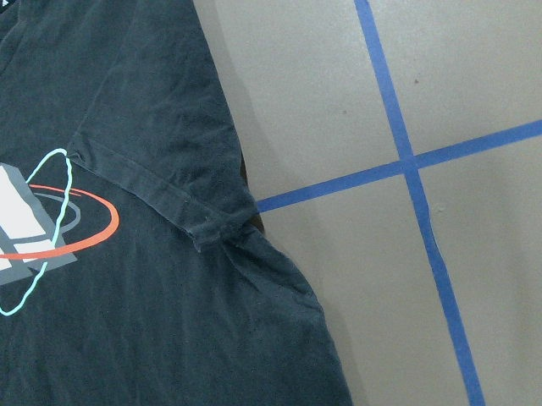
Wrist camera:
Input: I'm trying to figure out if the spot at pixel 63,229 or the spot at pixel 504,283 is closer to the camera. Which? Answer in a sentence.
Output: Of the spot at pixel 63,229 and the spot at pixel 504,283, nearest the camera position is the spot at pixel 504,283.
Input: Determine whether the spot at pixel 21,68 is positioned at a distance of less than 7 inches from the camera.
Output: no
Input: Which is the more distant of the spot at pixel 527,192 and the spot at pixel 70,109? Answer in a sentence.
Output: Between the spot at pixel 527,192 and the spot at pixel 70,109, the object deeper in the scene is the spot at pixel 70,109.
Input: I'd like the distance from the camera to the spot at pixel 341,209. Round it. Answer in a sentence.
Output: The distance from the camera to the spot at pixel 341,209 is 12 inches.
